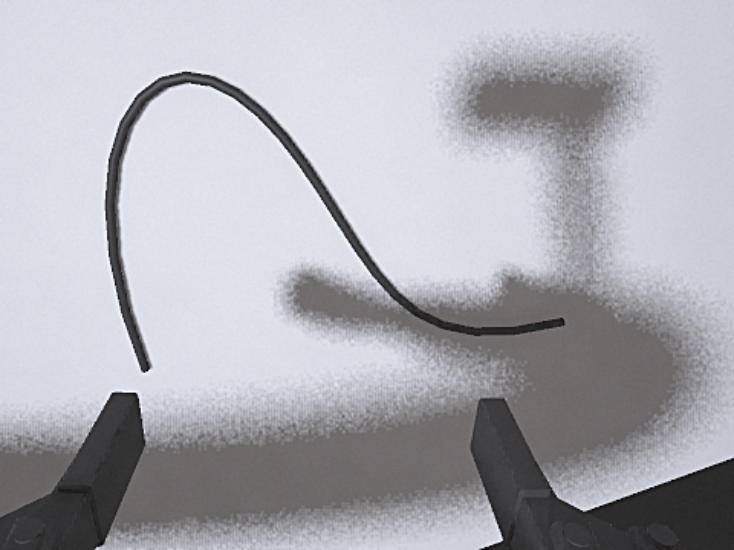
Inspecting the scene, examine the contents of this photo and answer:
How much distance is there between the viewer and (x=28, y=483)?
28.0cm

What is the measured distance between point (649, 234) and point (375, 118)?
0.140 m

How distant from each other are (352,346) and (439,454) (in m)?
0.093

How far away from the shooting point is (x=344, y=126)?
0.212 m

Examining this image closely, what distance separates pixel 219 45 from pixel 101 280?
0.116 metres

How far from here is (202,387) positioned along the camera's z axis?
0.865 ft

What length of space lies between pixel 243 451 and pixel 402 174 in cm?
17.4

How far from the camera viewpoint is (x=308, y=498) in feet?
1.016

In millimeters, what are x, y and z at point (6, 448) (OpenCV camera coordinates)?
(-192, 93, 268)

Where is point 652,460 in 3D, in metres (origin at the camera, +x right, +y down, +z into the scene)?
(0.168, 0.110, 0.325)

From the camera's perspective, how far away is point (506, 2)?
0.199 metres

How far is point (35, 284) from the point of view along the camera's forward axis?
0.227 m

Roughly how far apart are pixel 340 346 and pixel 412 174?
92mm

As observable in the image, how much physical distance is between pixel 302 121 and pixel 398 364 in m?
0.131

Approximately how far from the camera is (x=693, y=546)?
55.5cm

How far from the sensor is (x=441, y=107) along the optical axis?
8.42 inches

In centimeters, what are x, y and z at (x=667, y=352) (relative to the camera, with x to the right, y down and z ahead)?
(15.6, 4.0, 28.7)

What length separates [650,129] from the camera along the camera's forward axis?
22.9cm
